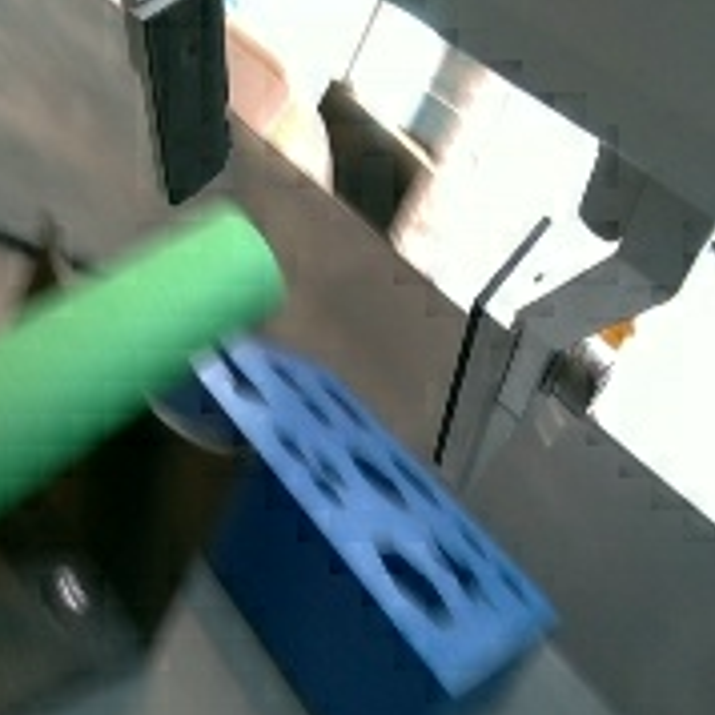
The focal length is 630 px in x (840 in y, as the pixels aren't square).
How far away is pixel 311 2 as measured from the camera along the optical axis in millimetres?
2542

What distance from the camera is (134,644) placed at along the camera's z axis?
0.689ft

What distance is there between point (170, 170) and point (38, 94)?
0.395 metres

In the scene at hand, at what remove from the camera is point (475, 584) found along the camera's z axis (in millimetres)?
367

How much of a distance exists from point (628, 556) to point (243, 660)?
1.357ft

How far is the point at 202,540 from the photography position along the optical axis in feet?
0.698

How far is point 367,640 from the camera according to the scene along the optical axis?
0.254m

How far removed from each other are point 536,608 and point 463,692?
0.530 ft

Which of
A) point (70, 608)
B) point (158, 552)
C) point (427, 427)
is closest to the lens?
point (70, 608)

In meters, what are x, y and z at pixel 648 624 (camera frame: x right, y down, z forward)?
(0.243, 0.169, 0.544)

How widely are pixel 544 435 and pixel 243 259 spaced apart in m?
0.426

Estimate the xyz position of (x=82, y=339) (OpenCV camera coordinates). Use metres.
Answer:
(-0.090, -0.005, 0.197)

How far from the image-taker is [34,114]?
18.16 inches

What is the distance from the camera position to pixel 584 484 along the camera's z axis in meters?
0.582

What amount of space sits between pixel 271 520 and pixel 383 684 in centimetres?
7.4

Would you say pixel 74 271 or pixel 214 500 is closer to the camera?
pixel 214 500

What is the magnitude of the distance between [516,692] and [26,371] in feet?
1.204

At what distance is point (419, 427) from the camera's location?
62.6 centimetres

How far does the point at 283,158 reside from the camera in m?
0.728

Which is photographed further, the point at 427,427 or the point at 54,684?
the point at 427,427

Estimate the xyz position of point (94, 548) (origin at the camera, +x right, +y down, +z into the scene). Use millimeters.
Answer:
(-101, 55, 228)

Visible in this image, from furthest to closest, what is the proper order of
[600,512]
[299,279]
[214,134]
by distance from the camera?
[299,279] → [600,512] → [214,134]
